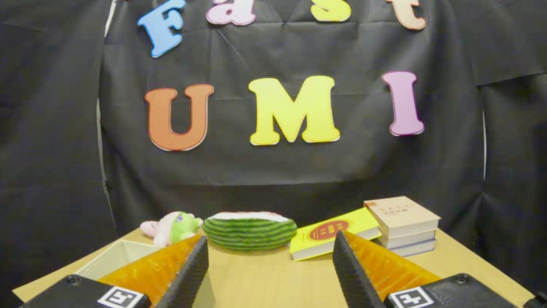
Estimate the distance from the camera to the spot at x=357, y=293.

About 0.094 metres.

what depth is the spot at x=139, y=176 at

About 0.951 metres.

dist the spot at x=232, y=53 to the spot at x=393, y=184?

About 0.903 metres.

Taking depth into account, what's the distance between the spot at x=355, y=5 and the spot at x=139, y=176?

About 1.294 metres.

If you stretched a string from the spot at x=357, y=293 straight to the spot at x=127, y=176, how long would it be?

About 1.123 metres.

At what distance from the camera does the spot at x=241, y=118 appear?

About 0.935 metres.

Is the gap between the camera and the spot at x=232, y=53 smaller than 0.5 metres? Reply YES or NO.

NO.

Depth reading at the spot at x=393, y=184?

About 0.908 metres.

